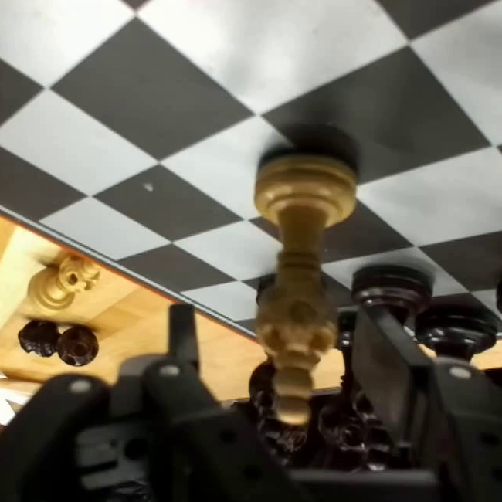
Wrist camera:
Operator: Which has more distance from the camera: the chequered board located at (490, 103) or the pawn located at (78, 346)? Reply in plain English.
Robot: Of the pawn located at (78, 346) and the chequered board located at (490, 103), the one sitting further away is the pawn.
